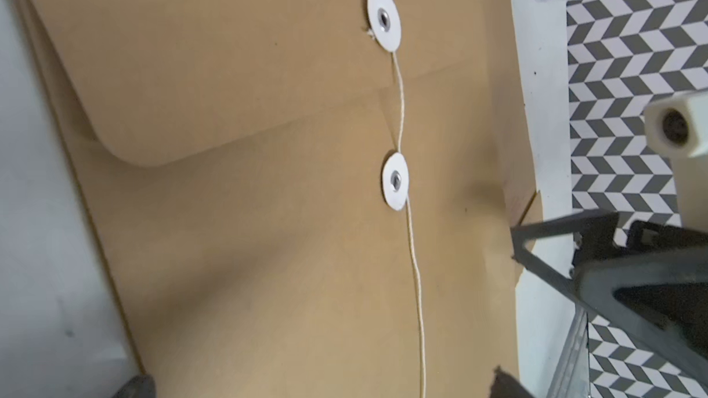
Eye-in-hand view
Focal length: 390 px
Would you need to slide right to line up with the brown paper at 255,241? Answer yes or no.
no
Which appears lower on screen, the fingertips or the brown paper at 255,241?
the fingertips
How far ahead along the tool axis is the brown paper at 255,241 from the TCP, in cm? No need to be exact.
4 centimeters
